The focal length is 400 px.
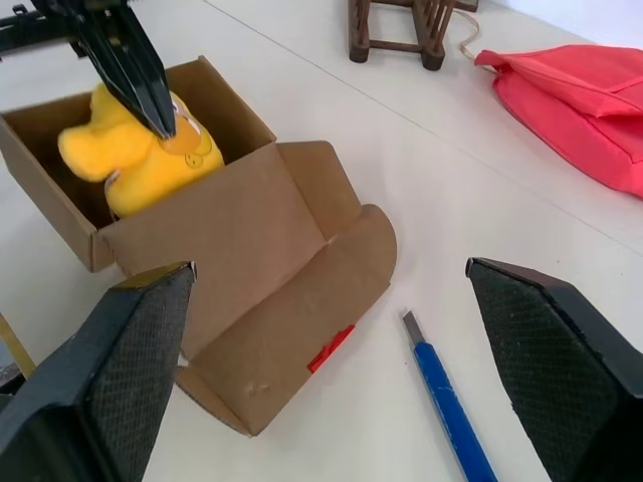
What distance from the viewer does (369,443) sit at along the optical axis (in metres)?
0.22

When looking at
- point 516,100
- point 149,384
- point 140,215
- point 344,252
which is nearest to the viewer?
point 149,384

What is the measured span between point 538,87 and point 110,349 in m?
0.50

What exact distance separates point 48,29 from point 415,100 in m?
0.35

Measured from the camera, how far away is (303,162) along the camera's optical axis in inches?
10.87

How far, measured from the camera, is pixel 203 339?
0.776ft

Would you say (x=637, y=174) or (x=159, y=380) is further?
(x=637, y=174)

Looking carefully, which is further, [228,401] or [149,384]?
[228,401]

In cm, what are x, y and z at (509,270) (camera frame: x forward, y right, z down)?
(8.6, 4.3, 0.7)

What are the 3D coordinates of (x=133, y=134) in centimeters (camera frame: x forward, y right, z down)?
(22.0, -10.2, -6.0)

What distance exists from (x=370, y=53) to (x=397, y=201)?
0.862 feet

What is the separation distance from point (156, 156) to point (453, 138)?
0.30 m

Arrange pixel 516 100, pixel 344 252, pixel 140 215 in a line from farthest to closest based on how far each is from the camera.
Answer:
pixel 516 100
pixel 344 252
pixel 140 215

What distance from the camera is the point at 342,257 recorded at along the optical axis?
0.954ft

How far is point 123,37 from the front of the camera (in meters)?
0.20

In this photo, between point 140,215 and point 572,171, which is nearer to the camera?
point 140,215

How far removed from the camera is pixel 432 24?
1.733 ft

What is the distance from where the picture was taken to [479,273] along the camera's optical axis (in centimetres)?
9.8

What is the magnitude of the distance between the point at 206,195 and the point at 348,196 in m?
0.10

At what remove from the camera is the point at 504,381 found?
3.34 inches

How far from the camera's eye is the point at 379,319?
10.43 inches

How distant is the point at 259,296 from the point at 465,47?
1.536ft

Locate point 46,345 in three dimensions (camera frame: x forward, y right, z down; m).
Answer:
(0.234, -0.161, 0.063)
